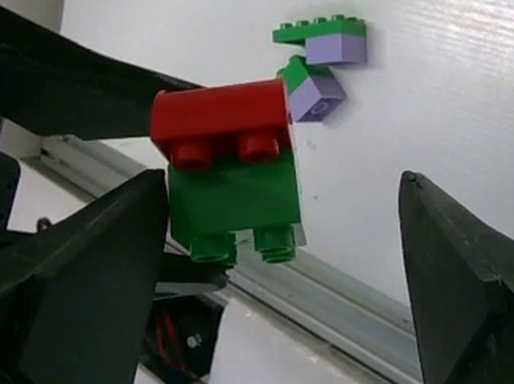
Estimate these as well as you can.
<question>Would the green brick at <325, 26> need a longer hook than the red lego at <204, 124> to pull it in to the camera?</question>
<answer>Yes.</answer>
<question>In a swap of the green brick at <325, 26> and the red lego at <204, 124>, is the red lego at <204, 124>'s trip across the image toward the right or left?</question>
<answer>Right.</answer>
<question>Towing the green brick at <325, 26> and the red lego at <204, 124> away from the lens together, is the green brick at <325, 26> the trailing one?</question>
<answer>No.</answer>
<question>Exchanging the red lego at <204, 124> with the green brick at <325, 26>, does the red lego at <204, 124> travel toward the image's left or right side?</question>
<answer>Right.</answer>
